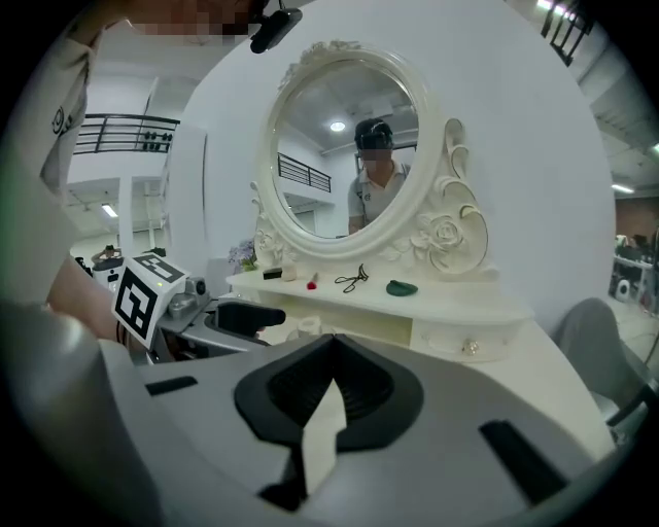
### Report the point-to-point distance between the surface at (221,197) and the surface at (275,240). I need it in inches. A rough figure will do. Tell me briefly.
About 24 in apart.

### So how far is the surface at (257,297) from the surface at (447,294) in inches? A rough figure will do. Tell me briefly.
Estimated: 17 in.

### Work out whether the surface at (275,240) or the surface at (447,294) is the more distant one. Answer in a sentence.
The surface at (275,240) is further away.

### Measured from the camera, is the surface at (259,237) farther than the surface at (200,172)? True or false?
False

### Quick one: depth of the surface at (257,297) in inches? A rough figure will do. Answer in a sentence.
The surface at (257,297) sits about 16 in away.

